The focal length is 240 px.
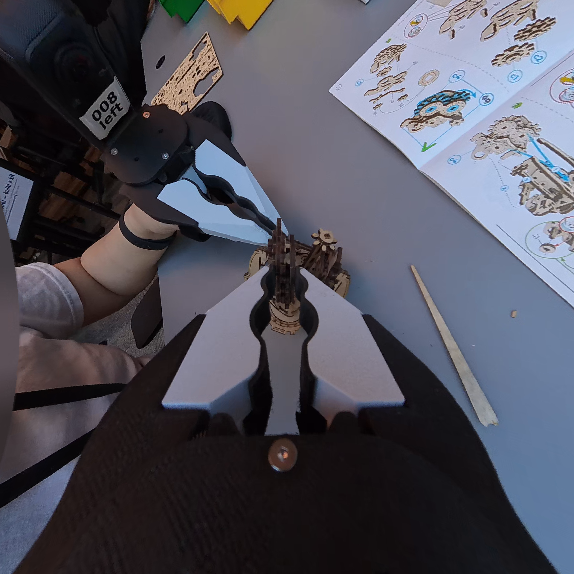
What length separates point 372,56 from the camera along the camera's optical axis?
24.2 cm

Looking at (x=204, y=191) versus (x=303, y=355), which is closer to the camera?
(x=303, y=355)

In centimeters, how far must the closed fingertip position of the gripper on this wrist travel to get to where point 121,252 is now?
28.6

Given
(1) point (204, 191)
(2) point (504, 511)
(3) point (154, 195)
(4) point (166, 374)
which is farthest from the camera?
(1) point (204, 191)

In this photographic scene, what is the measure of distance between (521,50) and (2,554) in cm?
51.0

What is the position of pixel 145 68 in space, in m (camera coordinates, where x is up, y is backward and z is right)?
(0.578, -0.638, -0.375)

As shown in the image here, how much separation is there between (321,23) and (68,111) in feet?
1.026

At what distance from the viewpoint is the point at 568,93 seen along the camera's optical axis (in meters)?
0.151

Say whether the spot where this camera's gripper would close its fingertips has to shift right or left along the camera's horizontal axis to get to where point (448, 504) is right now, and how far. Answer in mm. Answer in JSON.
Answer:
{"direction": "right", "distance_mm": 31}

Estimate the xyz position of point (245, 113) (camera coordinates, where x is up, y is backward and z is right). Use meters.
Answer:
(0.242, -0.336, -0.057)

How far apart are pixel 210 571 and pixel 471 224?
20.8 centimetres

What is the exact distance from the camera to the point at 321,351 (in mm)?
79

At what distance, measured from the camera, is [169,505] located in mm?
43

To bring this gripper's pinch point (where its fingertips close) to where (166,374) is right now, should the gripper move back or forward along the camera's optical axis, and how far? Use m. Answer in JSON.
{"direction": "back", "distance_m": 0.082}

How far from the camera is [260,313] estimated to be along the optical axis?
0.330ft

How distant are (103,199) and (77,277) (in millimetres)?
2875

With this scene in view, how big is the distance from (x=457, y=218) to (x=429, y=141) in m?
0.069

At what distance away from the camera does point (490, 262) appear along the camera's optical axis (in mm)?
155

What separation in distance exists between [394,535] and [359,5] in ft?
1.396

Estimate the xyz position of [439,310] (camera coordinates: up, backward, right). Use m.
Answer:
(-0.016, -0.164, 0.104)

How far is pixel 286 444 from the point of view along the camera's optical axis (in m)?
0.052

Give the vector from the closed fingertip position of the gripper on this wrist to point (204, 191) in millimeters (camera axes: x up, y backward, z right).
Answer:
(73, -64, -73)

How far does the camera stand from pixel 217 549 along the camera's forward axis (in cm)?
3.9

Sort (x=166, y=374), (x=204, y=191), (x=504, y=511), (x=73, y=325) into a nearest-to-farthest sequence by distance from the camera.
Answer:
1. (x=504, y=511)
2. (x=166, y=374)
3. (x=204, y=191)
4. (x=73, y=325)

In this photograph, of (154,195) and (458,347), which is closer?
(458,347)

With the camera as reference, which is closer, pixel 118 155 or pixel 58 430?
pixel 118 155

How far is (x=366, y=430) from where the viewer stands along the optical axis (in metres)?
0.061
